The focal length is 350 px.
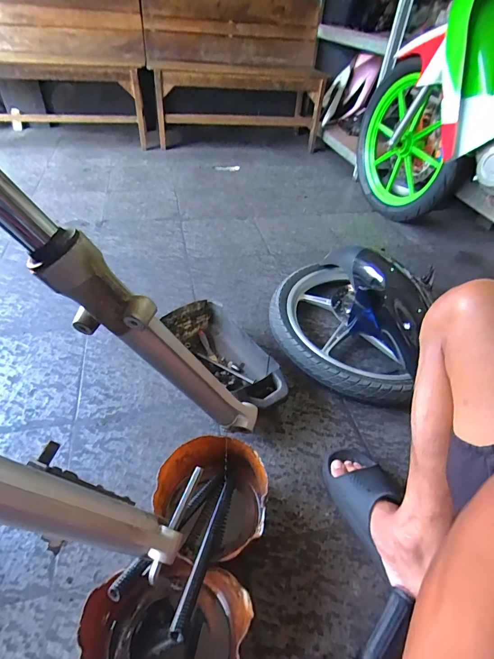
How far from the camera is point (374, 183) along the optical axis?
1487 millimetres

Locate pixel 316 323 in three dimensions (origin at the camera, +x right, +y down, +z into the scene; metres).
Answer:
(0.201, -0.018, 1.022)

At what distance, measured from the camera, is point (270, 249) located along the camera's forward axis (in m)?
1.293

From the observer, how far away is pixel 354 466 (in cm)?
69.4

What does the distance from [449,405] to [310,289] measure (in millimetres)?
688

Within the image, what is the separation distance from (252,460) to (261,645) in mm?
252

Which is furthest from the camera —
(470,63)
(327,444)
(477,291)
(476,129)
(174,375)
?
(470,63)

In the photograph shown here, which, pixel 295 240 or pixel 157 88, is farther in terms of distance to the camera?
pixel 157 88

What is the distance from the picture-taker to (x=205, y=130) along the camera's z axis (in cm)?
199.9

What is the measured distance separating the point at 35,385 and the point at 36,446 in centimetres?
15.8

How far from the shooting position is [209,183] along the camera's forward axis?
166.2 cm

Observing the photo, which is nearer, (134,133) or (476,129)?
(476,129)

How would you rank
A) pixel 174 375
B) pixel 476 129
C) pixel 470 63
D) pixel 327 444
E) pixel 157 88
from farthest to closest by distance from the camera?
pixel 157 88
pixel 470 63
pixel 476 129
pixel 327 444
pixel 174 375

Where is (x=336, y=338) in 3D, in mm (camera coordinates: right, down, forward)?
(234, 23, 928)

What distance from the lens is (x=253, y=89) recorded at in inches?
76.92

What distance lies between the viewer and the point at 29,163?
1722 mm

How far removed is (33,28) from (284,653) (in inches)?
100.20

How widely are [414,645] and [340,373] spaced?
0.574 meters

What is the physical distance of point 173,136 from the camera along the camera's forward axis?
199.4 centimetres

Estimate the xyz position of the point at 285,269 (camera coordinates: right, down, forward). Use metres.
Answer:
(0.132, -0.205, 1.216)

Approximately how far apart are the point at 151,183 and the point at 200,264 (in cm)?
70.7

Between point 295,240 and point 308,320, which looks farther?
point 295,240

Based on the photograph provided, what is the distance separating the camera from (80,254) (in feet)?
0.790
